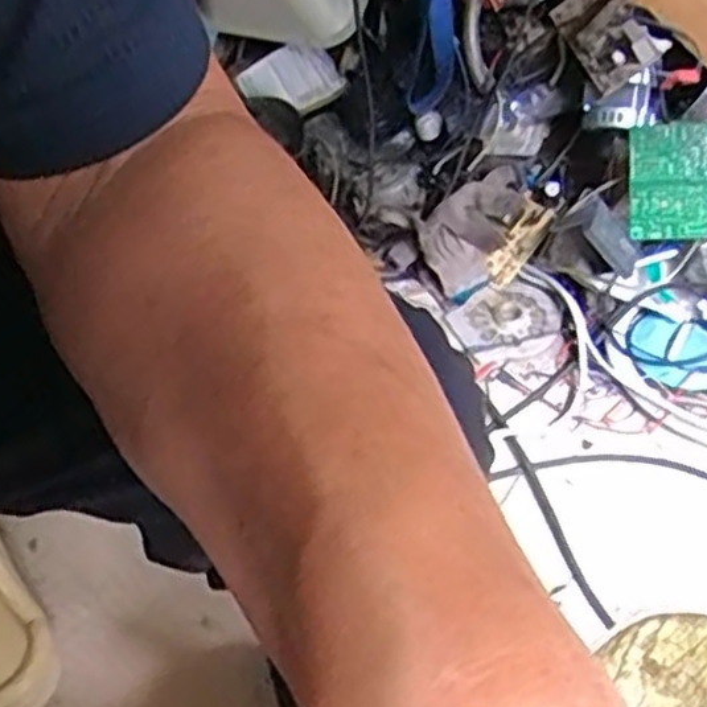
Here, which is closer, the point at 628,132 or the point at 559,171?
the point at 628,132

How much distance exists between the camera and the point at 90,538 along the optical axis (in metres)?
0.880

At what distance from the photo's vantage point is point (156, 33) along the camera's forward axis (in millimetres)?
267

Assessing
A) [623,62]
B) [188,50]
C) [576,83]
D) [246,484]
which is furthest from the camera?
[576,83]

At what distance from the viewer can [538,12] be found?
1.042 meters

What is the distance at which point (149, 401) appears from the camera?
227 millimetres

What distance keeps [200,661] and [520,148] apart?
2.219ft

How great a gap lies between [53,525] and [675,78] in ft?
2.507

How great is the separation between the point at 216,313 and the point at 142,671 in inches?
25.94

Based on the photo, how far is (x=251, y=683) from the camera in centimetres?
77.3

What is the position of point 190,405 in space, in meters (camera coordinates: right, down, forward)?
(-0.036, 0.011, 0.212)

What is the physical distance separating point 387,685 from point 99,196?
0.190m

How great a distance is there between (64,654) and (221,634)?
132 mm

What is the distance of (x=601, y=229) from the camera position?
909mm

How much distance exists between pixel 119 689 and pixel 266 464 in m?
0.685

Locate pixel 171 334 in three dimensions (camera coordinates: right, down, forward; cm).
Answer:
(-4.4, -0.5, 22.5)

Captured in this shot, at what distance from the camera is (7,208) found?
11.60 inches

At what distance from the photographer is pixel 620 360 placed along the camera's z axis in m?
0.955

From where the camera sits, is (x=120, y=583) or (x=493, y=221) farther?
(x=493, y=221)

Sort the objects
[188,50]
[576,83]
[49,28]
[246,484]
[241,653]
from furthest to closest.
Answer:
[576,83], [241,653], [188,50], [49,28], [246,484]

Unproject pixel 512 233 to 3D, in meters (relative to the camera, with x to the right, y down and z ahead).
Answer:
(0.184, -0.140, 1.049)

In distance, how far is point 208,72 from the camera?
289 millimetres

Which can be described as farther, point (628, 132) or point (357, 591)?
point (628, 132)
